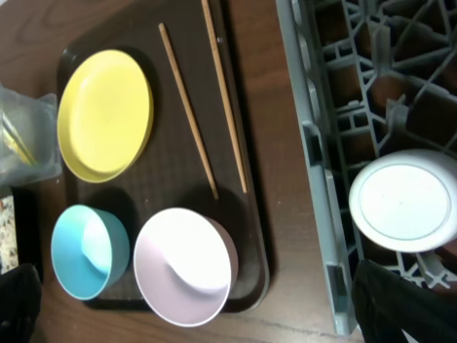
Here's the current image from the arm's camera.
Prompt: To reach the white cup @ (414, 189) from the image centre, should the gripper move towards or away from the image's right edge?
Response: towards

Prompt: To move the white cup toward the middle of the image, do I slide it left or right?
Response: left

